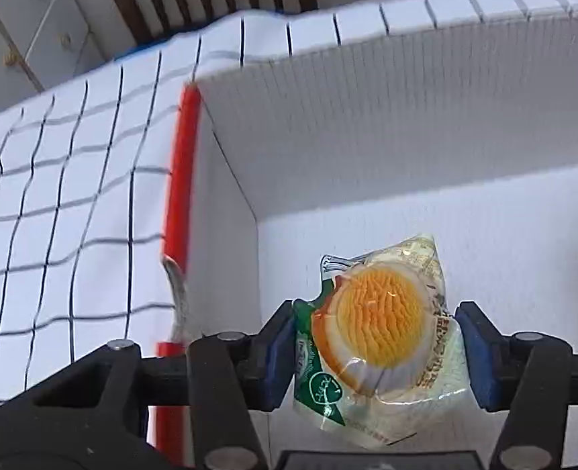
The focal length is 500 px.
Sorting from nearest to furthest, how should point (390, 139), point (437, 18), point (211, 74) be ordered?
1. point (211, 74)
2. point (390, 139)
3. point (437, 18)

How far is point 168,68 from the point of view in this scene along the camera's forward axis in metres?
0.374

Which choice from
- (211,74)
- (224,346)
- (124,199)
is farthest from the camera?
(124,199)

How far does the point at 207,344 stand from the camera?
4.10 inches

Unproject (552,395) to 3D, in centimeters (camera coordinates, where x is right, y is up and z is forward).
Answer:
(4.3, -2.8, 7.2)

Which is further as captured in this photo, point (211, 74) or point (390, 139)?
point (390, 139)

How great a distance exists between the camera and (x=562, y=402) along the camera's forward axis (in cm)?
7.0

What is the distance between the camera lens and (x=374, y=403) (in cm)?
11.8

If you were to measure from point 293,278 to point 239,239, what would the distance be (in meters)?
0.039

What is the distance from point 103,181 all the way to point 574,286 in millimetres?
301

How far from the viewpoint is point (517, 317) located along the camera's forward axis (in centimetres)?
22.3

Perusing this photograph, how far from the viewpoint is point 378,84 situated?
20.8 centimetres

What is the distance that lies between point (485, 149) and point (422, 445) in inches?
5.92

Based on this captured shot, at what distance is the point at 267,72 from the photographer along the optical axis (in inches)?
7.94

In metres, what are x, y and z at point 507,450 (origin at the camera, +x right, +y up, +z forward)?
(0.029, -0.031, 0.061)

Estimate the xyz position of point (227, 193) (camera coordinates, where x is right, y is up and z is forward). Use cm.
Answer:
(-2.9, 1.9, 23.1)

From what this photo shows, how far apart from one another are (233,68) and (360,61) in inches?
2.09

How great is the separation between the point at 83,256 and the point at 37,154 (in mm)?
128

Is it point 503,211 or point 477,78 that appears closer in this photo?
point 477,78

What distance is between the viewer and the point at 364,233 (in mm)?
267

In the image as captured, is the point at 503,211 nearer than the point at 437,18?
Yes

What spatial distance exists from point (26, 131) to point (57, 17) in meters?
0.604

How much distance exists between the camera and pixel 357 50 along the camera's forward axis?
0.636ft
